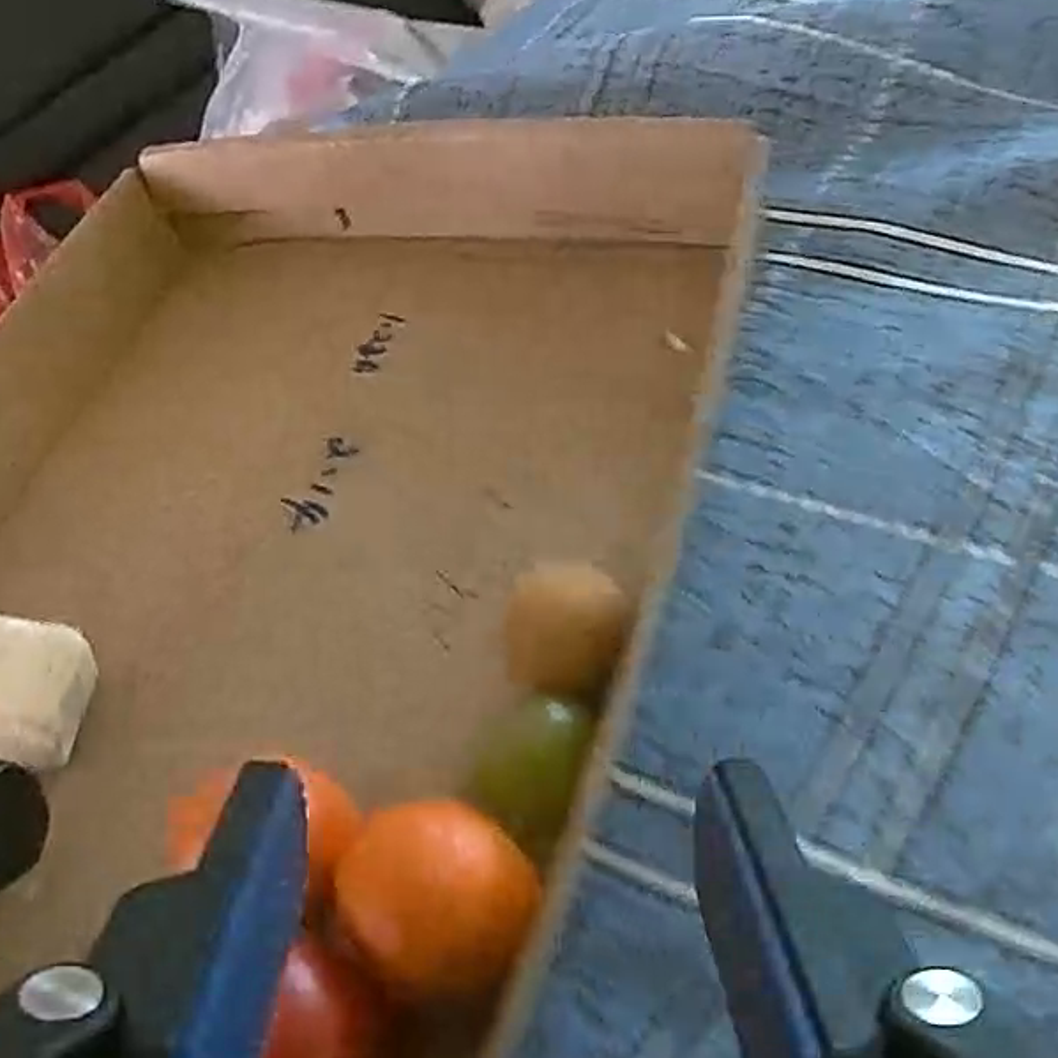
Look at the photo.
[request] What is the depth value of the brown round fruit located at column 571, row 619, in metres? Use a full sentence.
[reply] The distance between the lens and the brown round fruit located at column 571, row 619 is 0.189 metres.
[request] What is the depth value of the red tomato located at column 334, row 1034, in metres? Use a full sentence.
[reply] The distance between the lens and the red tomato located at column 334, row 1034 is 0.153 metres.
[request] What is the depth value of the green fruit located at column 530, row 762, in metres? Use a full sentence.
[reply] The distance between the lens and the green fruit located at column 530, row 762 is 0.182 metres.
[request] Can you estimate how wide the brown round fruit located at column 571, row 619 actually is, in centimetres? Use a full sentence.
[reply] A gripper closing on the brown round fruit located at column 571, row 619 needs an opening of about 2.2 centimetres.
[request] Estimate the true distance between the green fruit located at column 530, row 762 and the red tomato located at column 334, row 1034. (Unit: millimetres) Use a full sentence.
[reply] Measured in 3D, the distance from the green fruit located at column 530, row 762 to the red tomato located at column 334, row 1034 is 57 millimetres.
